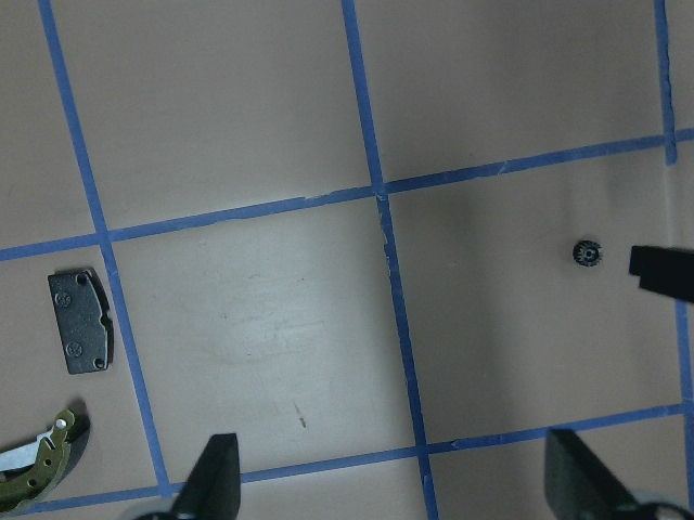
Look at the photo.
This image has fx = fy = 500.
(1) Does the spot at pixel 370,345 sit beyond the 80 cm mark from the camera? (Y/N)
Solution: N
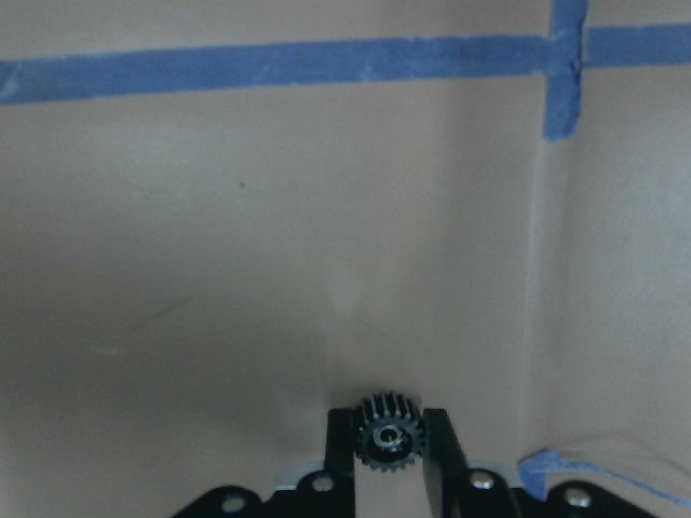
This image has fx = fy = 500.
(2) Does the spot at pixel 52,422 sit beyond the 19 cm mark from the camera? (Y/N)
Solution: N
